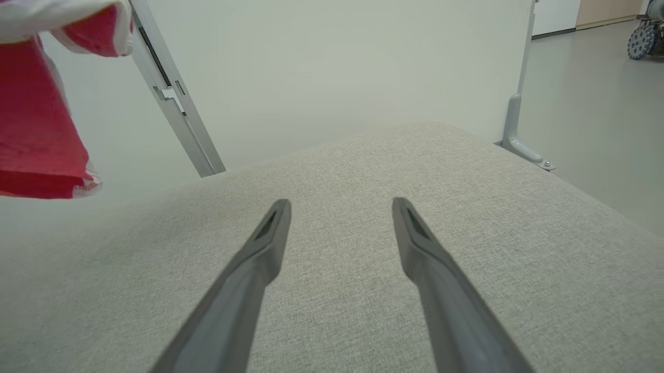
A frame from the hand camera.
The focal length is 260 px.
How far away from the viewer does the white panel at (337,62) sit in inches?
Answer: 25.8 inches
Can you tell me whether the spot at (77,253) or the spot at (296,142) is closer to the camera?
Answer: the spot at (77,253)
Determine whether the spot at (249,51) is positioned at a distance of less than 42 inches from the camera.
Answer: yes
